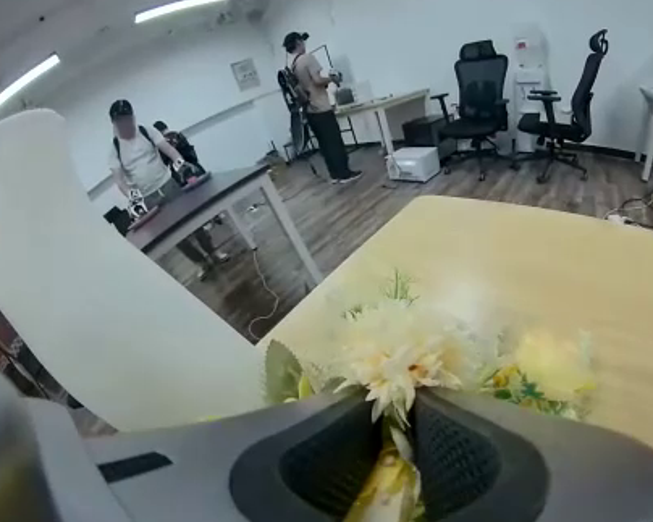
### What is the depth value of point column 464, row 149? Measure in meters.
roughly 2.54 meters

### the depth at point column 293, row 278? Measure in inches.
roughly 74 inches

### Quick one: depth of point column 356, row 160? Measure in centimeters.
roughly 372 centimeters

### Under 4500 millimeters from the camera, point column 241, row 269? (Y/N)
Y

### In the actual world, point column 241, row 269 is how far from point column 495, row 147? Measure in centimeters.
roughly 285 centimeters

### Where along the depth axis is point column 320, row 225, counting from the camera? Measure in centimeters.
roughly 238 centimeters

